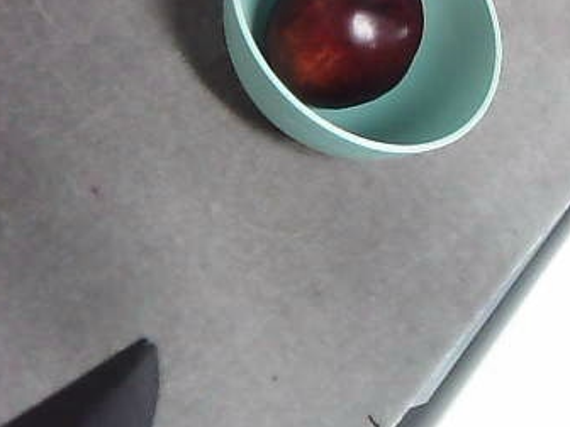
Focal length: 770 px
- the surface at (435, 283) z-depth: 339 mm
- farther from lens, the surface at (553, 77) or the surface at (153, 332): the surface at (553, 77)
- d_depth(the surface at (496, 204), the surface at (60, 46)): 61 mm
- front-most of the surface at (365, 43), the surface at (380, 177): the surface at (365, 43)
